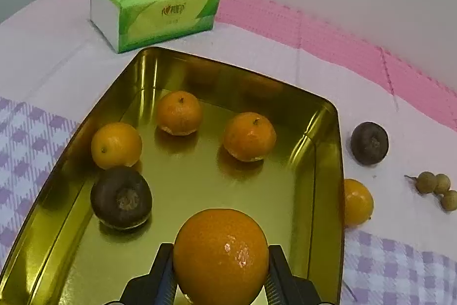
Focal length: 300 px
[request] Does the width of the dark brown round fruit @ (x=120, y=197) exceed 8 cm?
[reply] no
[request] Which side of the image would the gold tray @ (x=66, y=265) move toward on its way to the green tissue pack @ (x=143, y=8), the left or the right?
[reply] right
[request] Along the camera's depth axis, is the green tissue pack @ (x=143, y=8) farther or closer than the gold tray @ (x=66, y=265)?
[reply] farther
